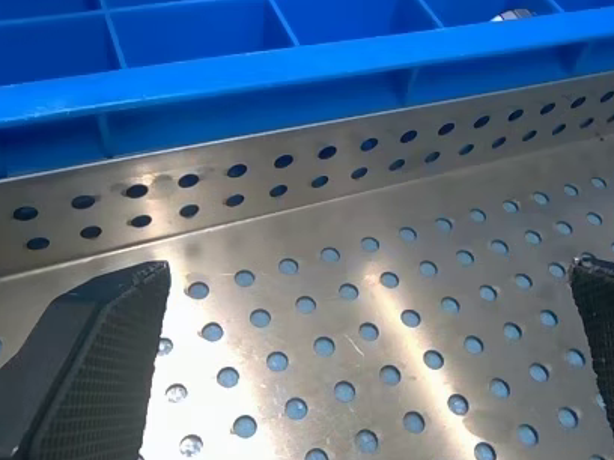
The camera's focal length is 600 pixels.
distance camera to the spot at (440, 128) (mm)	218
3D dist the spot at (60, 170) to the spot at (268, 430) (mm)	95
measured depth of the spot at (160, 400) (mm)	175
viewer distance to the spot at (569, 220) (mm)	239
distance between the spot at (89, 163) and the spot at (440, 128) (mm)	123
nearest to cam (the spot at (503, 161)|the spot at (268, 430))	spot at (268, 430)
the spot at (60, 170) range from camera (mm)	163
